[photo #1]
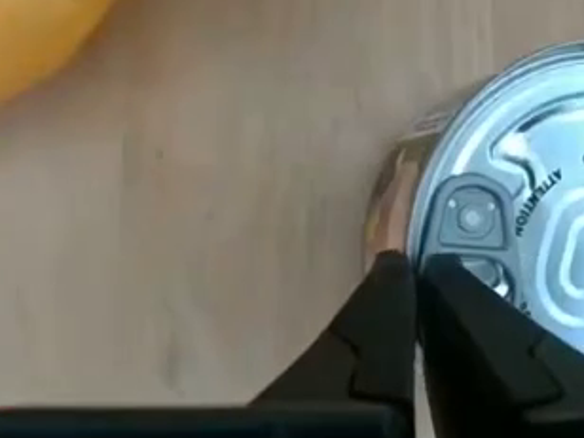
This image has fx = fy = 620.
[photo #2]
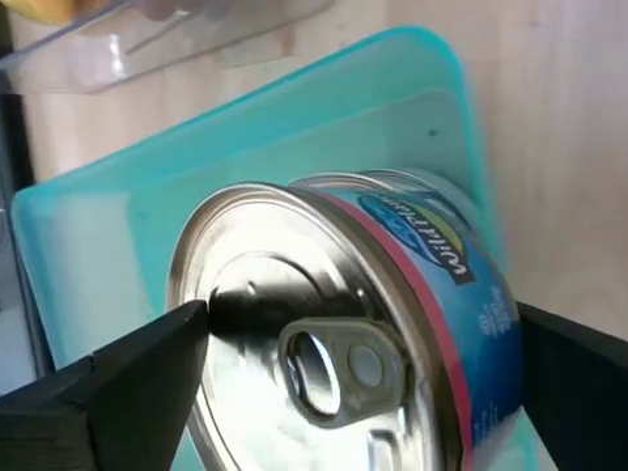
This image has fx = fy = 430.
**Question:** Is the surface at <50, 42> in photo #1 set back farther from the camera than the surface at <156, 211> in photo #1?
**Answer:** no

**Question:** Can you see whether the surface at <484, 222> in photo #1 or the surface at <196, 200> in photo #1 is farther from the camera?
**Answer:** surface at <196, 200> in photo #1

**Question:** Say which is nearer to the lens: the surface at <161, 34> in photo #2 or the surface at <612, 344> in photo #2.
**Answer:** surface at <612, 344> in photo #2

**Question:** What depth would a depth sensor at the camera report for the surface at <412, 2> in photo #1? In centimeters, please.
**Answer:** 15.2

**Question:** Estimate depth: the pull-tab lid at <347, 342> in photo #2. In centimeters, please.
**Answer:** 8.3

